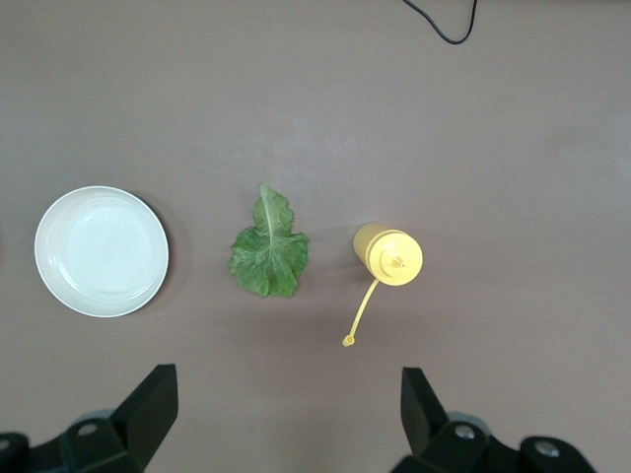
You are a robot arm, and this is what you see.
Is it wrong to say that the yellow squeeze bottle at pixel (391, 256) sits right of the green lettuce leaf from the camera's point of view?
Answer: no
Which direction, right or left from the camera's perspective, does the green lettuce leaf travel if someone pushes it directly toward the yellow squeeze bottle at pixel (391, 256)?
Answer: right
